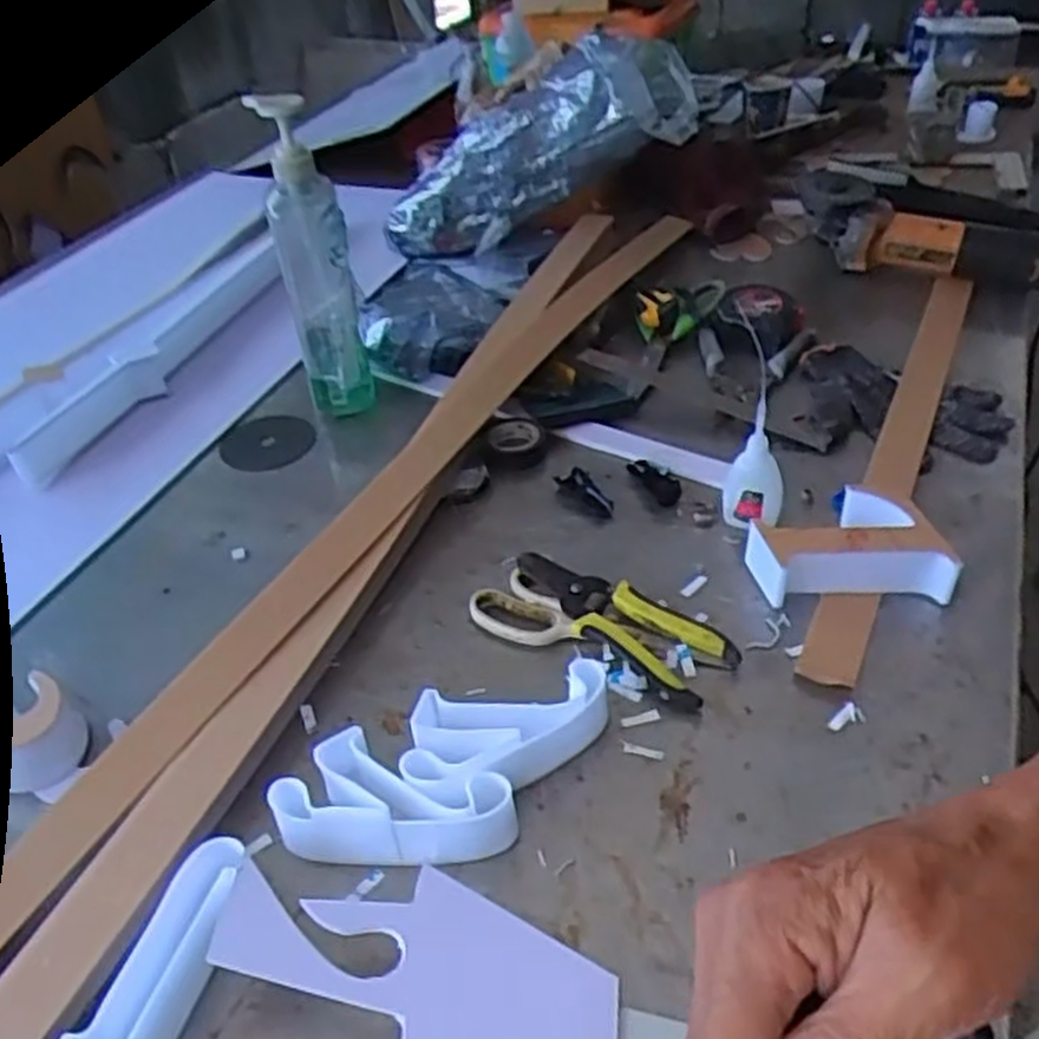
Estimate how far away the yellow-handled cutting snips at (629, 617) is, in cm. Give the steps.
Opposite edges: (516, 559), (700, 700)
Actual span ≈ 16.6 cm
Span in pixels = √((700 - 516)² + (700 - 559)²) = 232 px
Focal length ≈ 940 px
Depth = focal length × actual span / span in pixels = 940 × 16.6 / 232 = 67.3 cm
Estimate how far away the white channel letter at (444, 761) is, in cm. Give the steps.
Opposite edges: (266, 794), (608, 723)
Actual span ≈ 20.9 cm
Span in pixels = √((608 - 266)² + (794 - 723)²) = 349 px
Depth = focal length × actual span / span in pixels = 940 × 20.9 / 349 = 56.3 cm
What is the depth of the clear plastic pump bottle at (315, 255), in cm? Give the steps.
Opposite edges: (275, 94), (355, 415)
Actual span ≈ 29.7 cm
Span in pixels = √((355 - 275)² + (415 - 94)²) = 331 px
Depth = focal length × actual span / span in pixels = 940 × 29.7 / 331 = 84.3 cm
